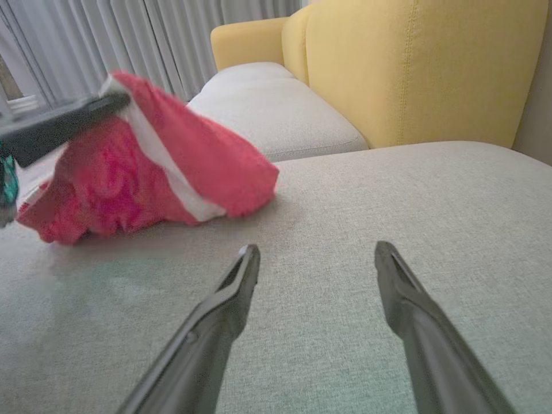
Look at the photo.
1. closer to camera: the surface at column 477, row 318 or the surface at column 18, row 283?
The surface at column 477, row 318.
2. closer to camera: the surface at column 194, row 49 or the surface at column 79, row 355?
The surface at column 79, row 355.
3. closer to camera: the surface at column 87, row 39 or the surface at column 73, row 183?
The surface at column 73, row 183.
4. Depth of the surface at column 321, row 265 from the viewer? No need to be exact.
9 in.
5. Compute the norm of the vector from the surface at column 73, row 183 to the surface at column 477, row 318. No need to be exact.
14 in.
